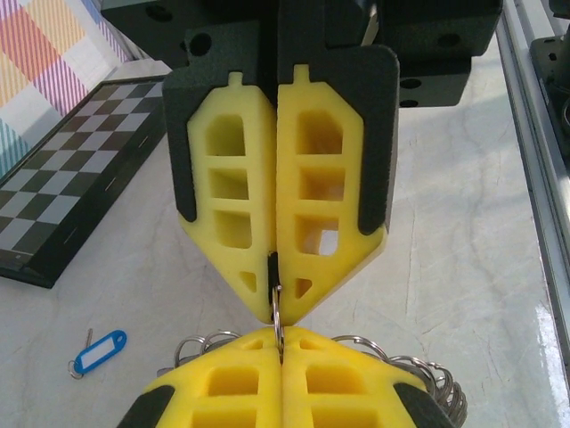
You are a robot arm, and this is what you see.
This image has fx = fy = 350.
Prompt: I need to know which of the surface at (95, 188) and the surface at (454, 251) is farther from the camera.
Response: the surface at (95, 188)

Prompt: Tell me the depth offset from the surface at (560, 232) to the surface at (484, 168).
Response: 5.6 centimetres

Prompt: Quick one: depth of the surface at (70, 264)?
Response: 39.5 centimetres

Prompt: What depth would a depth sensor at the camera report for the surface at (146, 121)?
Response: 48.3 centimetres

